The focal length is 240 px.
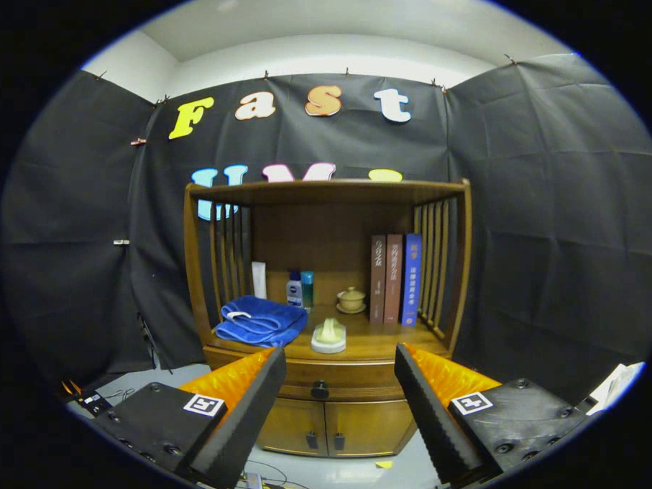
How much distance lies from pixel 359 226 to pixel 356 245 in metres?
0.068

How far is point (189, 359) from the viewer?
113.2 cm

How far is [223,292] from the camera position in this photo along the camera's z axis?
0.563 m

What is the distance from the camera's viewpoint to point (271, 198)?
0.571 metres

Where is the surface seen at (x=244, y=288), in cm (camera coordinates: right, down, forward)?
(-25.3, 15.3, 68.2)

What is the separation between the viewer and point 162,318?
43.70 inches

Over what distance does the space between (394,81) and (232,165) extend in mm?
1207

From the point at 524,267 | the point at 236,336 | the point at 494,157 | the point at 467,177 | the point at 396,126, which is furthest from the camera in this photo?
the point at 396,126

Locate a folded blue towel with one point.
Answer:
[260,321]

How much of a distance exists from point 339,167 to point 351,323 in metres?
0.841

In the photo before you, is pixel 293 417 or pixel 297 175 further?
pixel 297 175

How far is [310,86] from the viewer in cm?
112.9

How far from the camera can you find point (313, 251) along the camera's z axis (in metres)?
0.748

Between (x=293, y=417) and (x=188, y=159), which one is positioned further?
(x=188, y=159)

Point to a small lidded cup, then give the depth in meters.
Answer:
(351, 299), 0.648 meters

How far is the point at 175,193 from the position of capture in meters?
1.075

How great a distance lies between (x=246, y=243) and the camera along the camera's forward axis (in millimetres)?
731

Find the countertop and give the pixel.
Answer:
(379, 343)

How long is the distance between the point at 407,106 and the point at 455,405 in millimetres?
1546

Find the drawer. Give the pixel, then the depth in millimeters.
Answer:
(350, 378), 399 millimeters

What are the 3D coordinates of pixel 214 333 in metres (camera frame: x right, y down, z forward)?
(-0.269, 0.237, 0.479)
